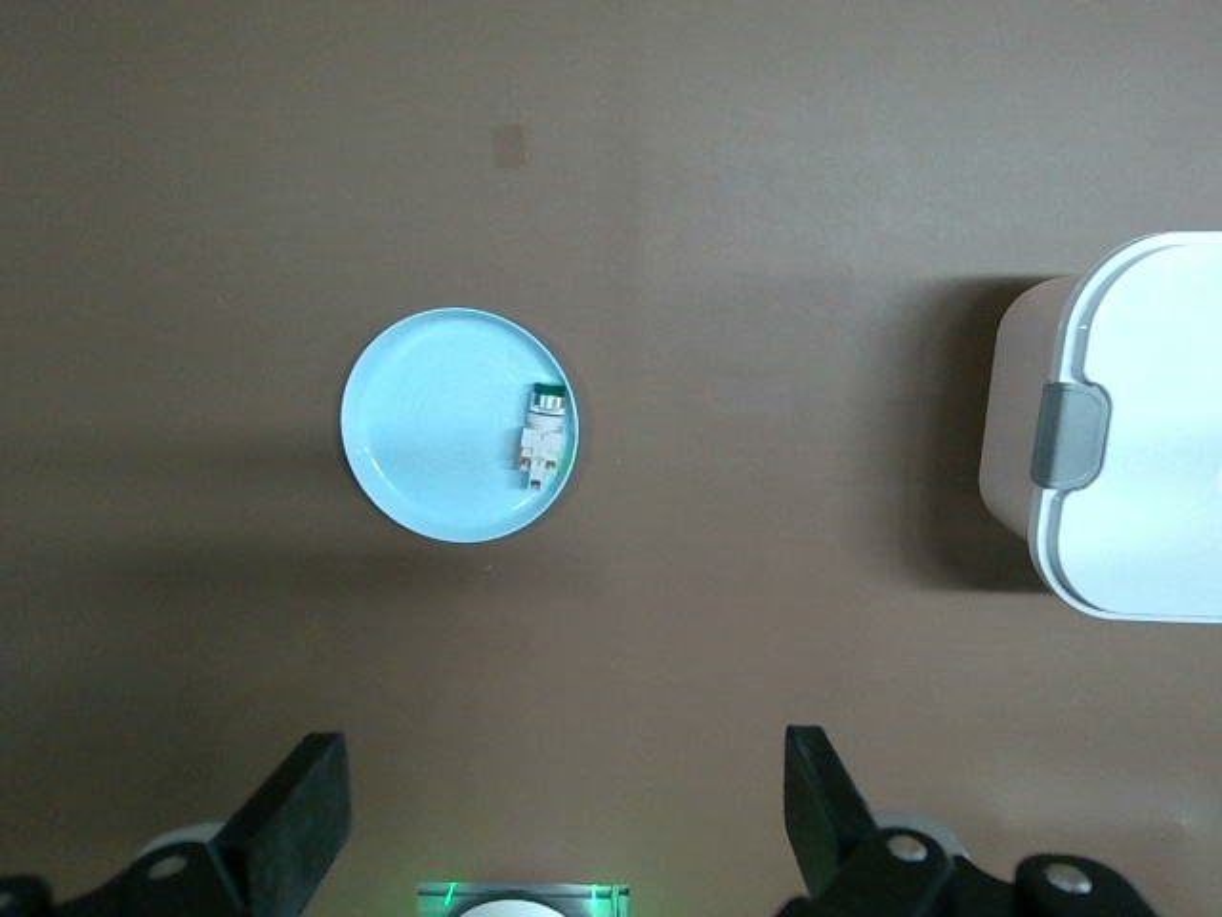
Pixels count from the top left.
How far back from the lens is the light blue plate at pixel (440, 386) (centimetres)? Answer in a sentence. The camera sees the light blue plate at pixel (440, 386) at a depth of 58.3 centimetres.
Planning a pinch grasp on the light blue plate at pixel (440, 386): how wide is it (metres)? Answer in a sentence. Measured across, the light blue plate at pixel (440, 386) comes to 0.186 metres.
